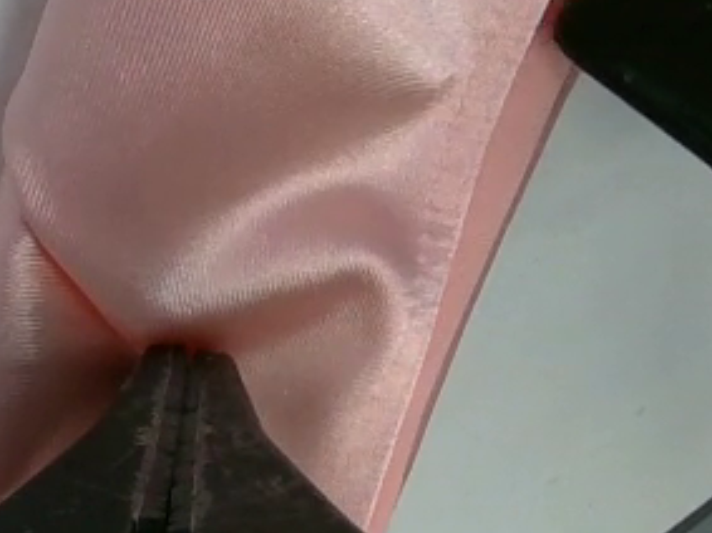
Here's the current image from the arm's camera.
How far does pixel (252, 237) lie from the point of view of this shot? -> 5.3 in
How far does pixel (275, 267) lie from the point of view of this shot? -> 5.4 in
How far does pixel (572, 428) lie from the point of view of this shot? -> 10.0 in
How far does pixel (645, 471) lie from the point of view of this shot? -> 11.6 in
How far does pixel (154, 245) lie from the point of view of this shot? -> 5.0 in
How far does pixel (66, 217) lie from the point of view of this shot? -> 4.7 in
